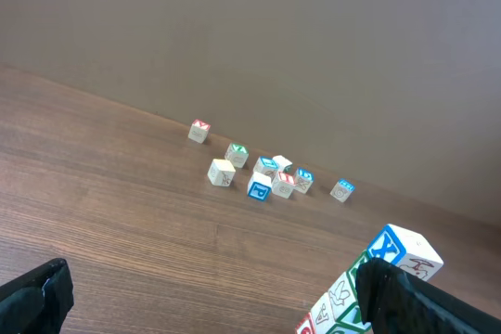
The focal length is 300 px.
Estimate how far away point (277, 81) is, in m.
0.585
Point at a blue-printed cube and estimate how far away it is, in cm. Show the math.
Pixel: (259, 185)
Edge pixels: (255, 199), (263, 175)
Size in pixels = sqrt((263 - 255)^2 + (199 - 175)^2) = 25 px
Real size ≈ 3.9 cm
Distance from the camera = focal length * real size / size in pixels = 300 * 3.9 / 25 = 46.8 cm
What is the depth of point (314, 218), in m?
0.490
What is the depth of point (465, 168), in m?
0.696
